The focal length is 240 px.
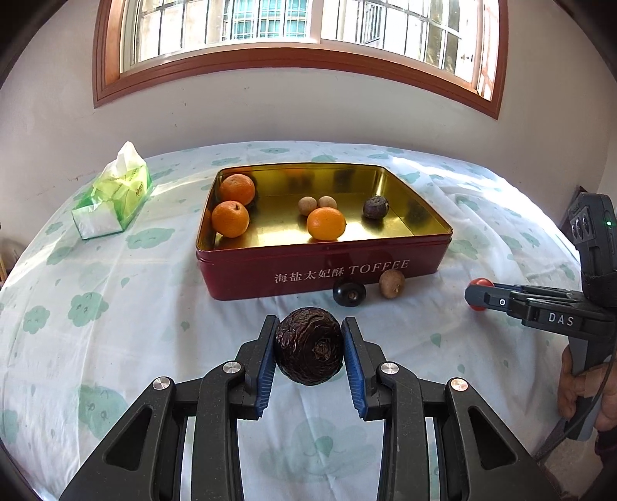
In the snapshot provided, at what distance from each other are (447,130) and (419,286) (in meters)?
0.800

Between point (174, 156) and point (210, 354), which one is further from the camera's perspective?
point (174, 156)

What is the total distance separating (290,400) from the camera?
132 millimetres

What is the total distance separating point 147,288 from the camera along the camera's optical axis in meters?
0.188

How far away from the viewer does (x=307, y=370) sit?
97 mm

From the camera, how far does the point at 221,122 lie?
59.5 cm

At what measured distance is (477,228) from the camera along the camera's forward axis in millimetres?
296

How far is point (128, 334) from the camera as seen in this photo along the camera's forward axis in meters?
0.148

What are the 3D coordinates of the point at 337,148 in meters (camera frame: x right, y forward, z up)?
(0.069, 0.547, 0.284)

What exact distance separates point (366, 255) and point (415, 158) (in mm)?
533

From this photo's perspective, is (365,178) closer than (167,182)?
Yes

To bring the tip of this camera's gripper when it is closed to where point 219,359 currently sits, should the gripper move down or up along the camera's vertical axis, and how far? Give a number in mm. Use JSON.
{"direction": "down", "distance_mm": 34}

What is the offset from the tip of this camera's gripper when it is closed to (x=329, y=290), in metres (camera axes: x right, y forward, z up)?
(0.018, 0.075, 0.010)

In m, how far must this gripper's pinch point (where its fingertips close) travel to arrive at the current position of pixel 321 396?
0.053

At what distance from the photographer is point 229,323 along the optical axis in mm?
172

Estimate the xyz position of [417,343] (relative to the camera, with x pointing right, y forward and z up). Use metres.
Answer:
(0.086, 0.167, -0.065)

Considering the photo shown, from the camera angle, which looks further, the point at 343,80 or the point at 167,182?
the point at 343,80

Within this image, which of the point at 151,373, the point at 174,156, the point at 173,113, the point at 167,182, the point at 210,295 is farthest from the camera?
the point at 173,113

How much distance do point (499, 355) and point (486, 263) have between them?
0.458 feet

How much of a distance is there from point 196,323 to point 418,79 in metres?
0.870

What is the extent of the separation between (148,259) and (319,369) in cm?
22.2

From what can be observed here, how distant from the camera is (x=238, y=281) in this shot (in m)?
0.177

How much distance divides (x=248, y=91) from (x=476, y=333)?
2.469 ft

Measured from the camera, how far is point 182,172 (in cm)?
40.1

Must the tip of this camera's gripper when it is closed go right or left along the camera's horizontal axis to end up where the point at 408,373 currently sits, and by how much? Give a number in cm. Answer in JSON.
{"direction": "right", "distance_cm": 3.6}

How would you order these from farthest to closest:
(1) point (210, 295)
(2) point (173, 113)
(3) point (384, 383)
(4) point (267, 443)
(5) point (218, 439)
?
1. (2) point (173, 113)
2. (1) point (210, 295)
3. (4) point (267, 443)
4. (3) point (384, 383)
5. (5) point (218, 439)

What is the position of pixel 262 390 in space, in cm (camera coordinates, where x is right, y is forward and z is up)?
(-1.7, 7.4, -4.6)
